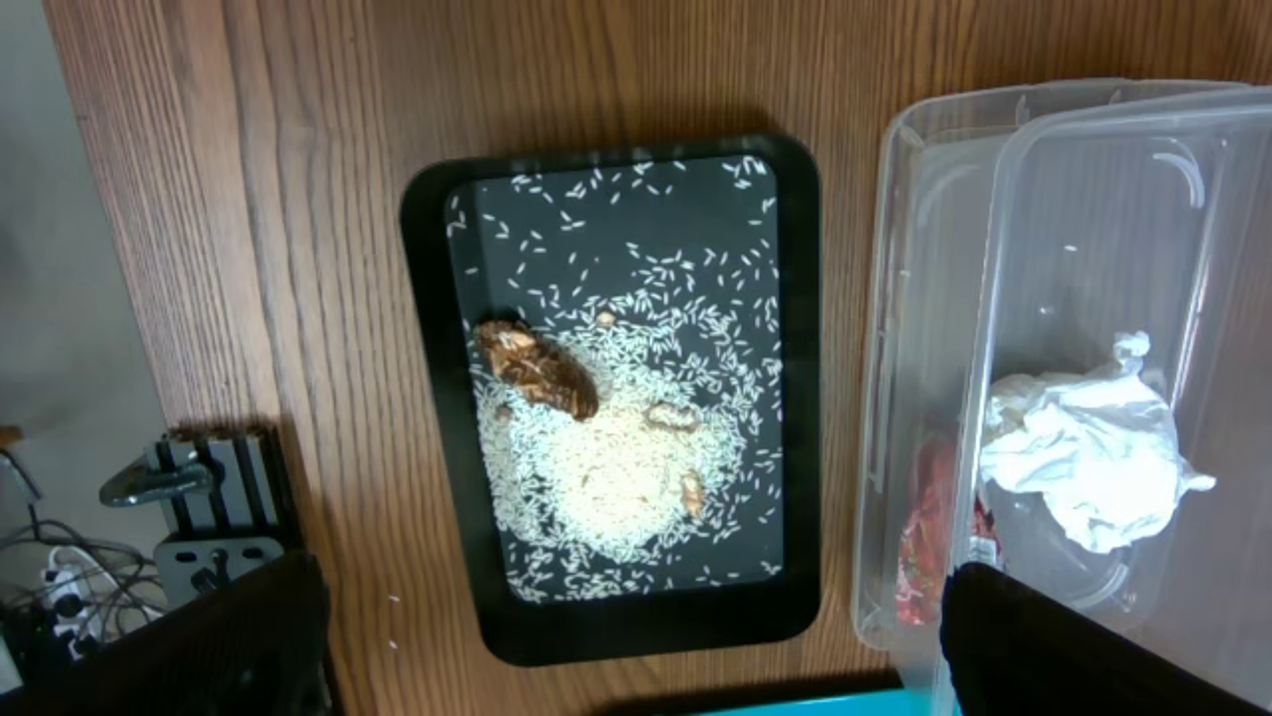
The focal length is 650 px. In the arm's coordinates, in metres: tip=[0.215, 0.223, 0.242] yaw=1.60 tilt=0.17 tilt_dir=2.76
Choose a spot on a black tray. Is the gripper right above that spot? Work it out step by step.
Black tray: pixel (748, 613)
Spot straight below the gripper: (606, 283)
Offset right in the image ≈ 0.086 m
Offset up in the image ≈ -0.205 m
Image right, in the arm's axes = (cos(yaw), sin(yaw)) = (cos(1.60), sin(1.60)) = (-0.029, 1.000)
Image up, in the arm's axes = (-sin(yaw), cos(yaw)) = (-1.000, -0.029)
Move = offset right × image right + offset up × image up = 0.086 × (-0.029, 1.000) + (-0.205) × (-1.000, -0.029) = (0.203, 0.092) m
Target = tip + move = (0.215, 0.223) + (0.203, 0.092) = (0.418, 0.315) m
Distance to move = √(0.203² + 0.092²) = 0.223 m
Lined up (within 0.02 m)? 0.223 ≥ 0.02, so no
